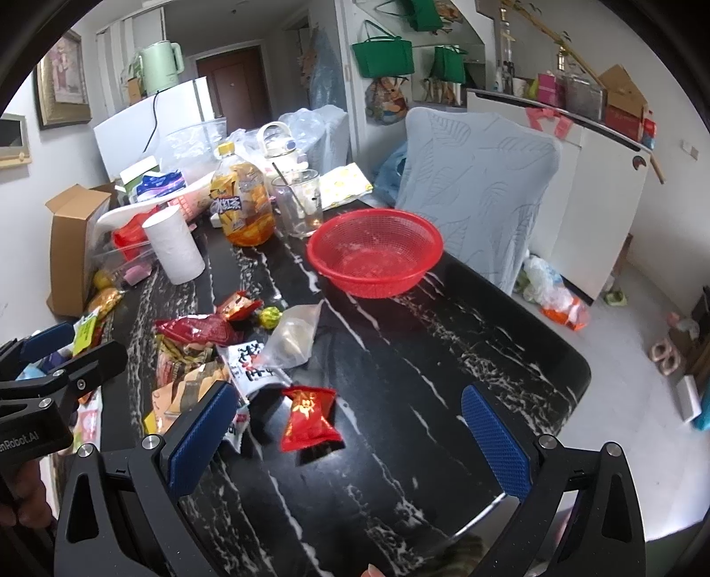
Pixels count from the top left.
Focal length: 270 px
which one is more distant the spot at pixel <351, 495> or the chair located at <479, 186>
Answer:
Of the spot at pixel <351, 495> and the chair located at <479, 186>, the one sitting further away is the chair located at <479, 186>.
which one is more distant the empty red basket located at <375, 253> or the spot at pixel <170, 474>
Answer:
Of the empty red basket located at <375, 253> and the spot at pixel <170, 474>, the one sitting further away is the empty red basket located at <375, 253>.
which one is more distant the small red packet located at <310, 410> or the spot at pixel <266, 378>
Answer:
Of the small red packet located at <310, 410> and the spot at pixel <266, 378>, the one sitting further away is the spot at pixel <266, 378>.
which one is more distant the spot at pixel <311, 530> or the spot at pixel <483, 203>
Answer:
Of the spot at pixel <311, 530> and the spot at pixel <483, 203>, the one sitting further away is the spot at pixel <483, 203>.
